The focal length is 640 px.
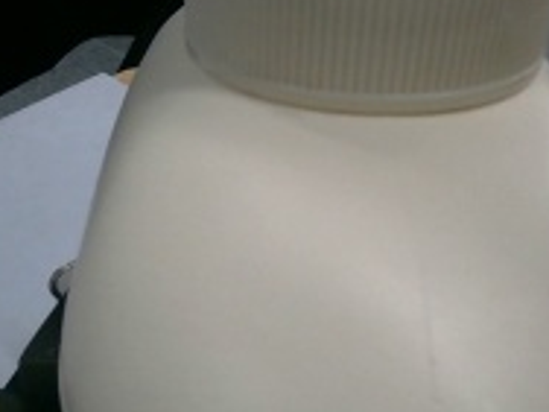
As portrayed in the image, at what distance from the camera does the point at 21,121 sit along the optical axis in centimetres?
50.9

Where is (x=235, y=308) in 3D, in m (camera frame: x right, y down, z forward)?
(-0.004, 0.010, 0.063)

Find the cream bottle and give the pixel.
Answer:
(386, 346)

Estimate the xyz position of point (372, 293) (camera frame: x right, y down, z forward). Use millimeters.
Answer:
(10, 9, 62)

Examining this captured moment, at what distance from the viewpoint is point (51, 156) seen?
47.8 centimetres

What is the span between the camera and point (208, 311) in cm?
6.3

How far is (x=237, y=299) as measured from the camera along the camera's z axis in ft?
0.207

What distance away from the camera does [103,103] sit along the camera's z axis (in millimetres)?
531

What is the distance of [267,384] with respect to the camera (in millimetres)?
59

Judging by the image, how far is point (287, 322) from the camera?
61mm

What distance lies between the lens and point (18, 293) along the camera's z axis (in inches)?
15.01

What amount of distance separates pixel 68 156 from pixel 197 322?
444mm
